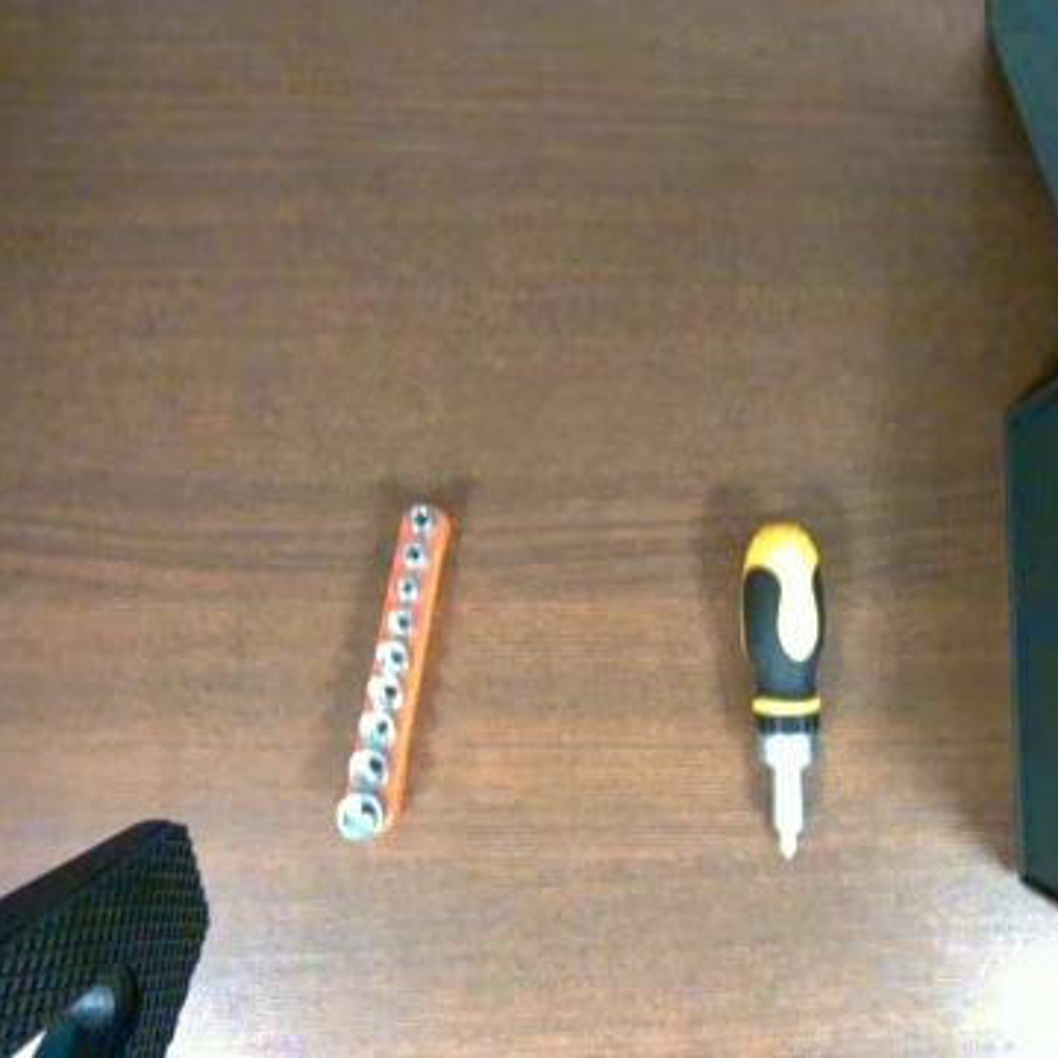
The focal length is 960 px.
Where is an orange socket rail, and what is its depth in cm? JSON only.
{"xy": [409, 603], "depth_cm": 34.9}
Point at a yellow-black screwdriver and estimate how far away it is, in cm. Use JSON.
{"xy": [783, 592], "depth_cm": 33.8}
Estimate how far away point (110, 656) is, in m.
0.357
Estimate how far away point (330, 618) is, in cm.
36.2
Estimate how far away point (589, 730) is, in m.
0.360
